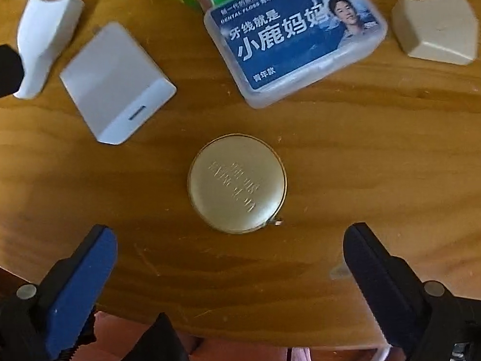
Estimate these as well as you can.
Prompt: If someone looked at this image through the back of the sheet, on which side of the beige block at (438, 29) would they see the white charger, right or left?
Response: right

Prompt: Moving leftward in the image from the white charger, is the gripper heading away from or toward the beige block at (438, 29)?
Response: away from

